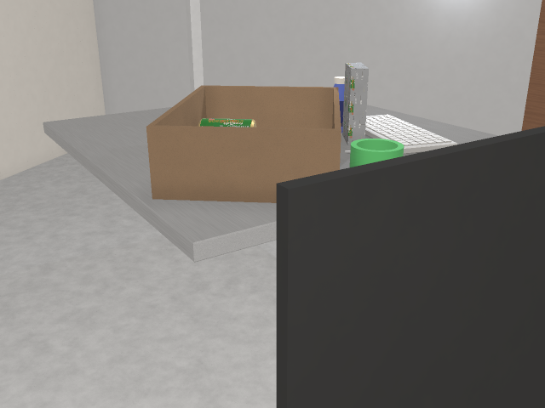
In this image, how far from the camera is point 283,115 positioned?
1242 millimetres

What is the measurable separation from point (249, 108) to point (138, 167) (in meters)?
0.297

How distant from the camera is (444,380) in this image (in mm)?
760

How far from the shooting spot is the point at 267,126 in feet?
4.115

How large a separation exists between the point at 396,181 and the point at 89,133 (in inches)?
37.40

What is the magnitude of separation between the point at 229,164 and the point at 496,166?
0.394m

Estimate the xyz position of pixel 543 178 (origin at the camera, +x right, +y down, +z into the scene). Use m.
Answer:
(0.357, -0.034, 0.744)

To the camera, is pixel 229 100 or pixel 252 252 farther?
pixel 252 252

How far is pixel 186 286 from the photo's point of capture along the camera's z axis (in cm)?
224.6

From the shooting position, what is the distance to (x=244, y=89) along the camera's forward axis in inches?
48.44

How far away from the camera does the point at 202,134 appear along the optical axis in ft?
2.856

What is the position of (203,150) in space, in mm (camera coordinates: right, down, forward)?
(-108, -83, 880)

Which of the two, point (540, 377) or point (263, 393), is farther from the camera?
point (263, 393)

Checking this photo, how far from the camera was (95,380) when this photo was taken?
1.711 metres

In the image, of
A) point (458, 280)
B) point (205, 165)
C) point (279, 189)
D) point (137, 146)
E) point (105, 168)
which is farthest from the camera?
point (137, 146)

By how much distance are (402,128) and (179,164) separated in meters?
0.613

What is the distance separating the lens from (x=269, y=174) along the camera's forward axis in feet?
2.897

